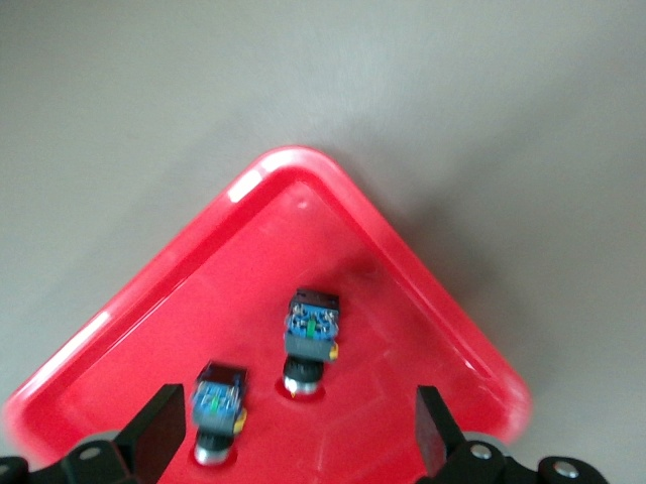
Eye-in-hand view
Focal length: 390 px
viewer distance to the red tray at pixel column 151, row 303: 29 centimetres.
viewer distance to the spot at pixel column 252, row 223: 28 centimetres.
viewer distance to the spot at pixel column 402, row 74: 25 centimetres.
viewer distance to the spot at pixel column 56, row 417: 32 centimetres.
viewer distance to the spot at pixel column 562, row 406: 30 centimetres.
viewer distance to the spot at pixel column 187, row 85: 26 centimetres.
